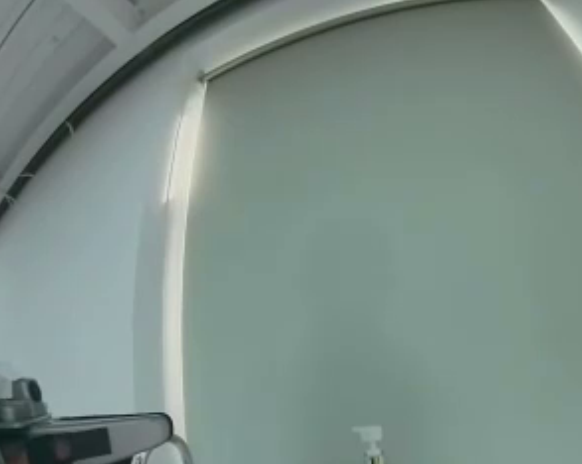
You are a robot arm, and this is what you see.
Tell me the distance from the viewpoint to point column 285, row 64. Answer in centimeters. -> 132.9 centimeters
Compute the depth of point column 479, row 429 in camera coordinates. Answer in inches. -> 18.8 inches
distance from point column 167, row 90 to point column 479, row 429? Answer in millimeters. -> 1726 millimeters
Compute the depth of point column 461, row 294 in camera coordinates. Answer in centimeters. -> 63.3 centimeters
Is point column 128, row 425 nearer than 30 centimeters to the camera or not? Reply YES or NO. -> YES
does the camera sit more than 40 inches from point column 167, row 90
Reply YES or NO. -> YES
